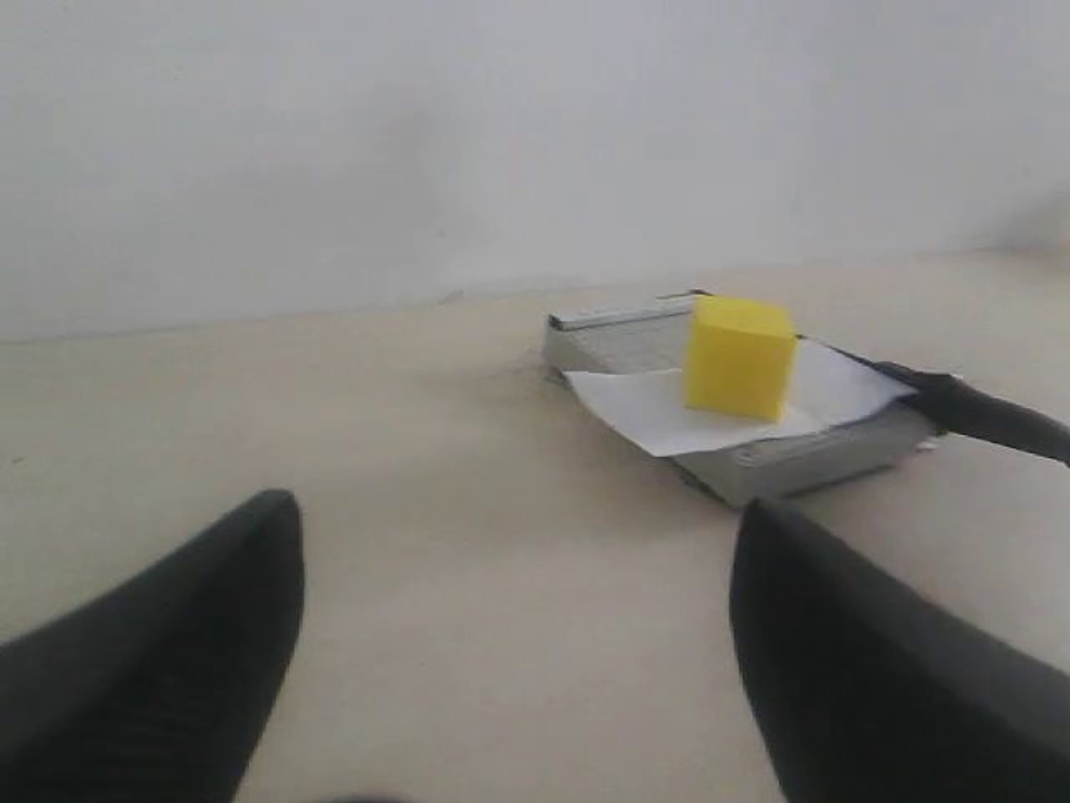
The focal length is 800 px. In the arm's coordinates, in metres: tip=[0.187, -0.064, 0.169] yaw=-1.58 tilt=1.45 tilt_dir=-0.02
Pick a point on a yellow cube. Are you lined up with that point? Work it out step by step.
Yellow cube: at (741, 350)
Spot straight below the gripper: below the picture
Error right in the picture ~ 0.162 m
Error up in the picture ~ 0.374 m
Picture right, in the arm's axes = (cos(yaw), sin(yaw)) = (cos(-1.58), sin(-1.58)) = (-0.009, -1.000)
Picture up, in the arm's axes = (-sin(yaw), cos(yaw)) = (1.000, -0.009)
Move = error right * picture right + error up * picture up = 0.162 * (-0.009, -1.000) + 0.374 * (1.000, -0.009) = (0.373, -0.165) m
New position = tip + move = (0.187, -0.064) + (0.373, -0.165) = (0.560, -0.229) m
Distance to move = sqrt(0.373**2 + (-0.165)**2) = 0.408 m
Lined up (within 0.02 m)? 0.408 >= 0.02, so no
